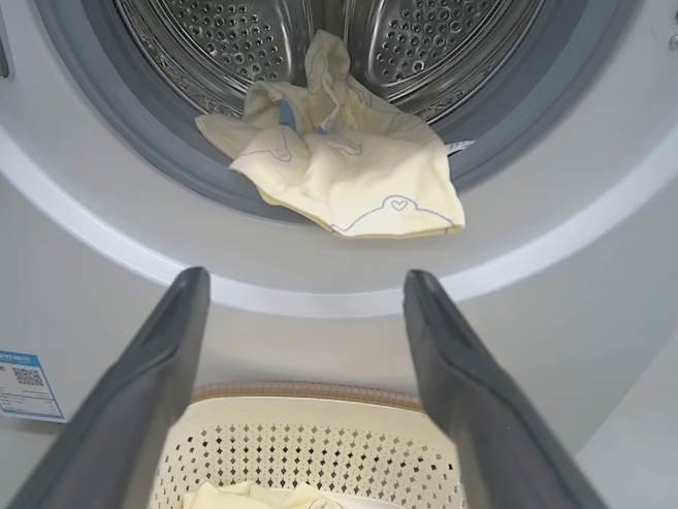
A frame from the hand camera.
Depth comparison of the point at x=670, y=432 and the point at x=588, y=404: the farther is the point at x=670, y=432.
The point at x=98, y=137 is at a depth of 30.9 cm.
The point at x=98, y=137 and the point at x=341, y=242 are 17.8 cm apart.
In the comparison between the point at x=618, y=386 and the point at x=572, y=82, the closer to the camera is the point at x=572, y=82.
The point at x=632, y=320 sits 38.7 cm from the camera.
The point at x=341, y=242 is at a depth of 36.7 cm.
The Euclidean distance from the point at x=618, y=386 to the point at x=572, y=82 measures 27.4 cm.
